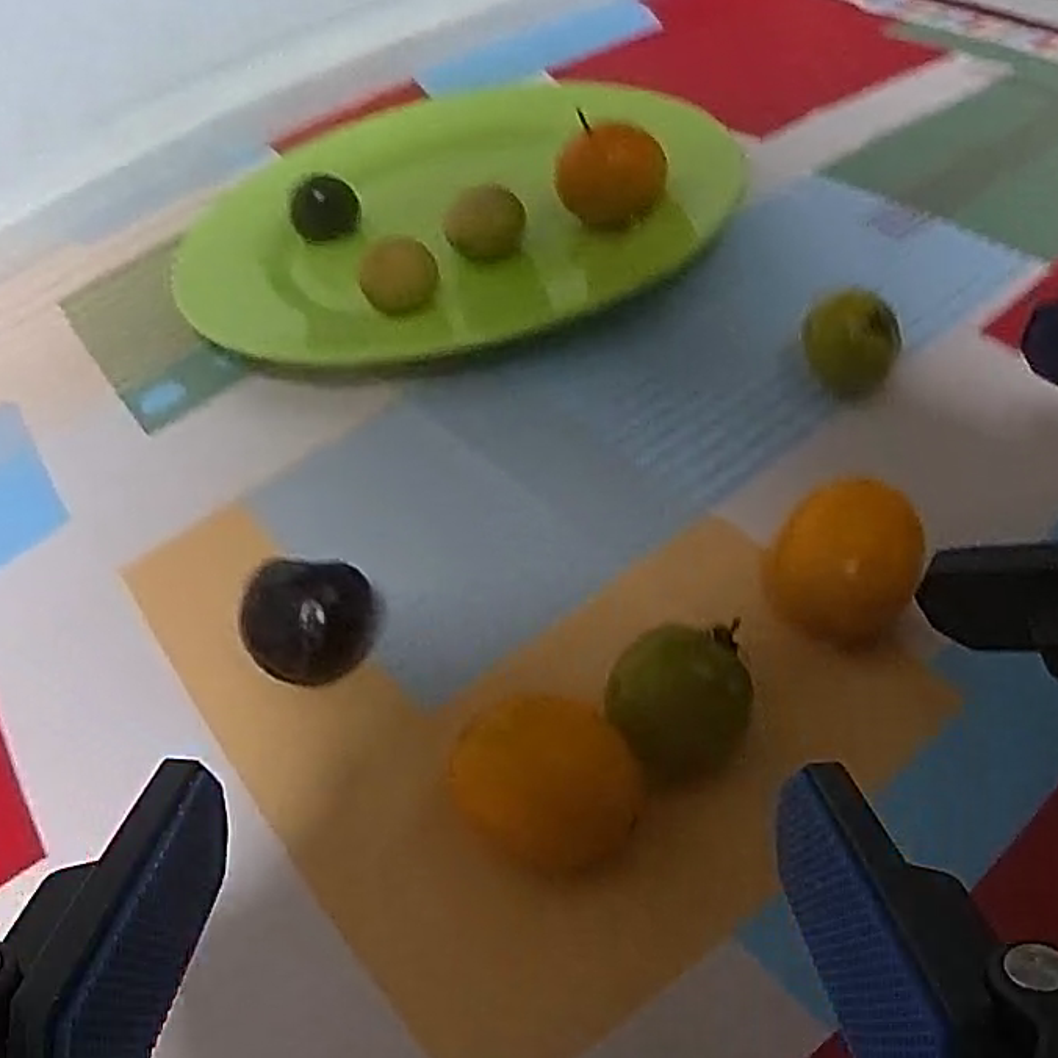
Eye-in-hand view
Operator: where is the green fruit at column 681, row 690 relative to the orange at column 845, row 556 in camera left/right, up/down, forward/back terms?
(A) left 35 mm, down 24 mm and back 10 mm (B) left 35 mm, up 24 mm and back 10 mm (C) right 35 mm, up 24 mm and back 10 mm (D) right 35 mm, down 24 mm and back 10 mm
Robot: A
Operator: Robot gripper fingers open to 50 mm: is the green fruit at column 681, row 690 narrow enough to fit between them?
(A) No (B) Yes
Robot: B
